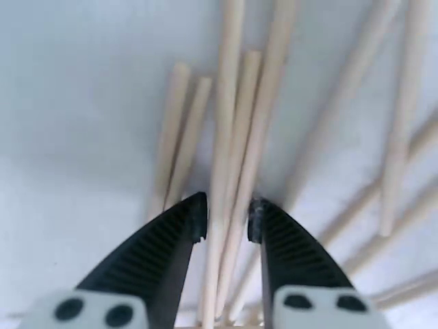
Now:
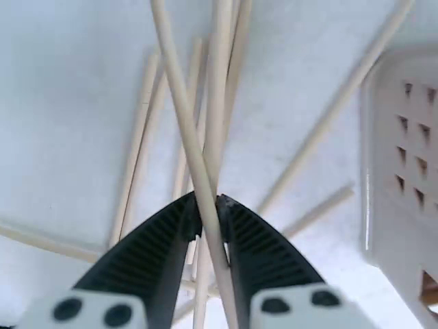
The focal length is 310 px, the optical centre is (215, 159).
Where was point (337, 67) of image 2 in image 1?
out of view
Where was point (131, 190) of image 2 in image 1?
hidden
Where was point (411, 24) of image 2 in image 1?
out of view
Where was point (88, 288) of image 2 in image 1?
on the gripper
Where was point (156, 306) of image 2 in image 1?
on the gripper
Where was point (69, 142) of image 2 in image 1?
[65, 190]
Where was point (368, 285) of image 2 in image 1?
out of view
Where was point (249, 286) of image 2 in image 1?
on the gripper
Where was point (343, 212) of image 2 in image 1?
out of view
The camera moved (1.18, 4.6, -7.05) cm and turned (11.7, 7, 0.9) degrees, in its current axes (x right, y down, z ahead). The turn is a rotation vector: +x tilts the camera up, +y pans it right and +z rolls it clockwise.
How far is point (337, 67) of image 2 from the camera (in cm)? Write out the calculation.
Same point in image 1: out of view, so can't triangulate
Estimated depth ~ 17.5 cm
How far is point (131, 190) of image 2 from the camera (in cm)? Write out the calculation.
Same point in image 1: hidden, so can't triangulate
Estimated depth ~ 19.1 cm
